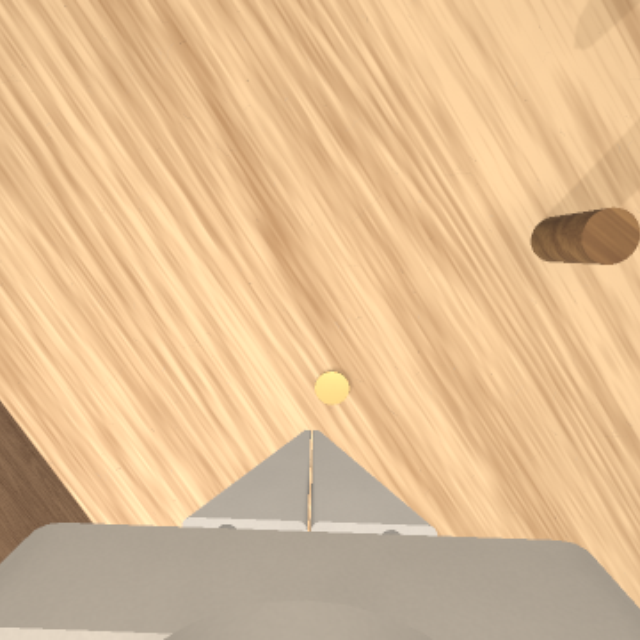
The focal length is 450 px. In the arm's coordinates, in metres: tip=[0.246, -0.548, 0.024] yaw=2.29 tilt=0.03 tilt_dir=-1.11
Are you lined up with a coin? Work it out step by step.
Coin: at (331, 388)
Going straight down, the gripper lands at: (319, 364)
Offset right in the image ≈ 0.008 m
Offset up in the image ≈ -0.015 m
Image right, in the arm's axes = (cos(yaw), sin(yaw)) = (cos(2.29), sin(2.29)) = (-0.659, 0.752)
Image up, in the arm's axes = (-sin(yaw), cos(yaw)) = (-0.752, -0.659)
Move = offset right × image right + offset up × image up = 0.008 × (-0.659, 0.752) + (-0.015) × (-0.752, -0.659) = (0.006, 0.016) m
Goal = tip + move = (0.246, -0.548) + (0.006, 0.016) = (0.252, -0.532) m
Length of the move = √(0.006² + 0.016²) = 0.017 m
Lined up (within 0.02 m)? 0.017 < 0.02, so yes
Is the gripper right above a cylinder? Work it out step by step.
Cylinder: at (587, 237)
Going straight down, the gripper lands at: (319, 364)
Offset right in the image ≈ 0.126 m
Offset up in the image ≈ 0.081 m
Image right, in the arm's axes = (cos(yaw), sin(yaw)) = (cos(2.29), sin(2.29)) = (-0.659, 0.752)
Image up, in the arm's axes = (-sin(yaw), cos(yaw)) = (-0.752, -0.659)
Move = offset right × image right + offset up × image up = 0.126 × (-0.659, 0.752) + 0.081 × (-0.752, -0.659) = (-0.144, 0.041) m
Goal = tip + move = (0.246, -0.548) + (-0.144, 0.041) = (0.102, -0.507) m
Length of the move = √((-0.144)² + 0.041²) = 0.150 m
Lined up (within 0.02 m)? 0.150 ≥ 0.02, so no
